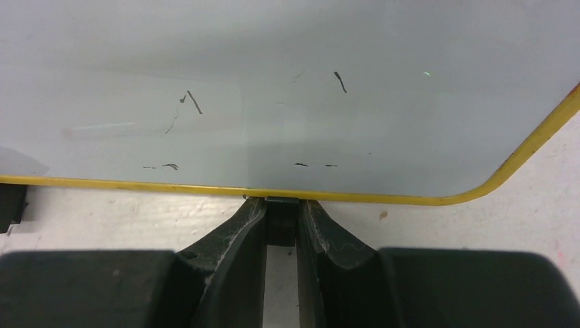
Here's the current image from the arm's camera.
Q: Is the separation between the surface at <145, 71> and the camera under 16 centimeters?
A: Yep.
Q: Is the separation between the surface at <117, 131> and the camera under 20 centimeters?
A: Yep.
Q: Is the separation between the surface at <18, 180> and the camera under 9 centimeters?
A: Nope.
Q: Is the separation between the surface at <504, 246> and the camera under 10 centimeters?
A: Nope.
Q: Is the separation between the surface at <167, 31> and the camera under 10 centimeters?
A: Yep.
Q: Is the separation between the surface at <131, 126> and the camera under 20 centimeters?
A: Yep.
